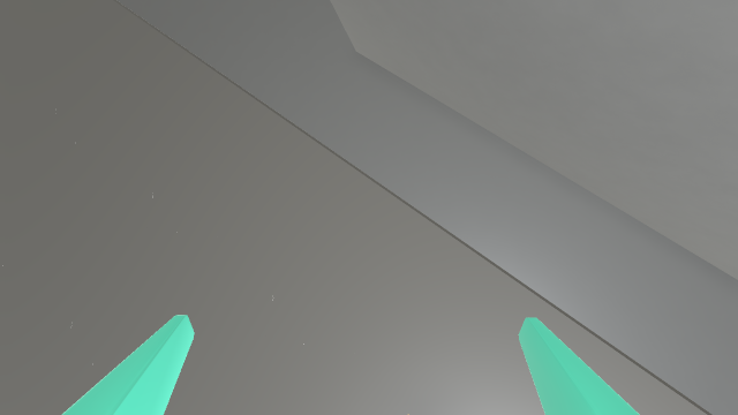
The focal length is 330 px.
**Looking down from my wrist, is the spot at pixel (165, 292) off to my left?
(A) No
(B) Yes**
B

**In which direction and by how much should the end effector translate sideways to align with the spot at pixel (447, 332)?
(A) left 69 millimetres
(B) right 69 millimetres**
B

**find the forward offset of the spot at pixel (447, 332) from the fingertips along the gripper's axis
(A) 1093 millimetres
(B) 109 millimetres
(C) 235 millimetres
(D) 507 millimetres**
B

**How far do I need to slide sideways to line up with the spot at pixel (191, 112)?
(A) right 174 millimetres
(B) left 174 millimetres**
B

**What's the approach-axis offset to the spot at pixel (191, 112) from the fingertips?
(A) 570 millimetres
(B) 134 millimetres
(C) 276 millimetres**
C

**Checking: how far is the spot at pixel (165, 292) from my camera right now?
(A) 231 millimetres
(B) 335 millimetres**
B

